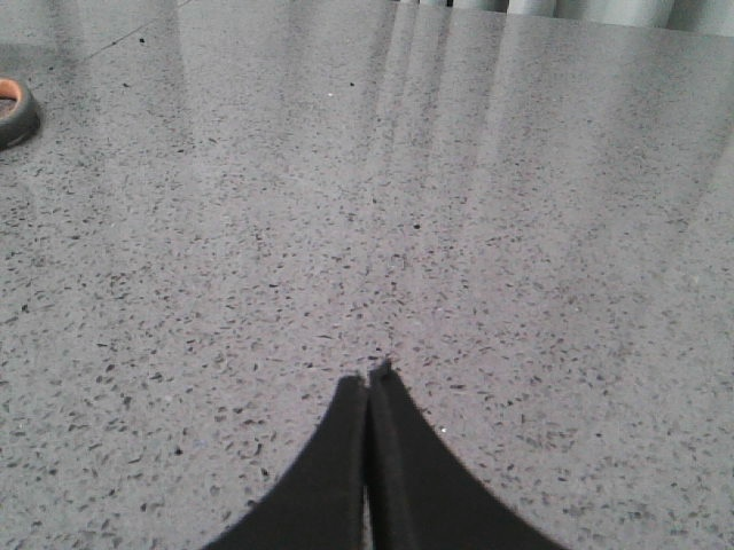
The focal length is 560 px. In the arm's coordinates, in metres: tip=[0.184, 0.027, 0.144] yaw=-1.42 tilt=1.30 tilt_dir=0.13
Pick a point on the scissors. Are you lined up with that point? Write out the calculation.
Scissors: pixel (14, 109)
Spot straight below the gripper: (369, 520)
Offset right in the picture ≈ -0.178 m
Offset up in the picture ≈ 0.209 m
Picture right, in the arm's axes = (cos(yaw), sin(yaw)) = (cos(-1.42), sin(-1.42)) = (0.150, -0.989)
Picture up, in the arm's axes = (-sin(yaw), cos(yaw)) = (0.989, 0.150)
Move = offset right × picture right + offset up × picture up = -0.178 × (0.150, -0.989) + 0.209 × (0.989, 0.150) = (0.180, 0.207) m
New position = tip + move = (0.184, 0.027) + (0.180, 0.207) = (0.364, 0.234) m
Length of the move = √(0.180² + 0.207²) = 0.274 m
Lined up (within 0.02 m)? 0.274 ≥ 0.02, so no
